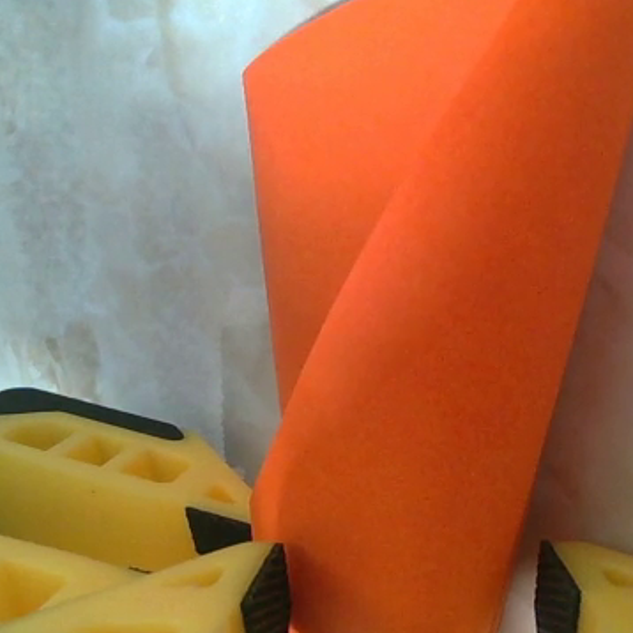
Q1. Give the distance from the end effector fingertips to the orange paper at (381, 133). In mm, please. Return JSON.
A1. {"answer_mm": 61}

